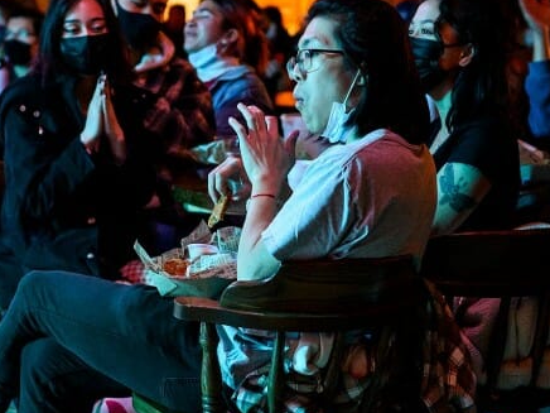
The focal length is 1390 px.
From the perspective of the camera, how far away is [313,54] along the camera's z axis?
2.79 meters

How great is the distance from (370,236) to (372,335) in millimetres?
231

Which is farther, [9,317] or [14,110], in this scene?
[14,110]

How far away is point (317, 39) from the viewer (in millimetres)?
2785

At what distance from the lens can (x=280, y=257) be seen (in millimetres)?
2625

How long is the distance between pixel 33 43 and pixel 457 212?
11.2 feet

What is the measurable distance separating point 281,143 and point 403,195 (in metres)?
0.31

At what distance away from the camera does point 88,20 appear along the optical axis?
3.75 meters

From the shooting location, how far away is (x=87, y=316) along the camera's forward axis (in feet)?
9.54

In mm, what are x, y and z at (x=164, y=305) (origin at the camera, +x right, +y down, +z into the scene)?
(-226, 202, 2840)

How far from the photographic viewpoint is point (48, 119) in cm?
379

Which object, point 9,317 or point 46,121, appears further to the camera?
point 46,121

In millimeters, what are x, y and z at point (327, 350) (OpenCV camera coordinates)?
(102, 279, 2695)

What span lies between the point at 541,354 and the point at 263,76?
2.88 meters

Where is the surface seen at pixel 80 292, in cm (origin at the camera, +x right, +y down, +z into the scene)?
(-41, 18, 294)

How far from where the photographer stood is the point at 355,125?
2.79m

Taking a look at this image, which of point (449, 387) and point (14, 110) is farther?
point (14, 110)

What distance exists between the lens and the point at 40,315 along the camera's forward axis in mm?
2989

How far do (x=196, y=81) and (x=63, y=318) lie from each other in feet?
7.25

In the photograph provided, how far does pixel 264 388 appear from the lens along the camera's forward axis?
2.73 metres

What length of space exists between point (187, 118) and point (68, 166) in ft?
3.88
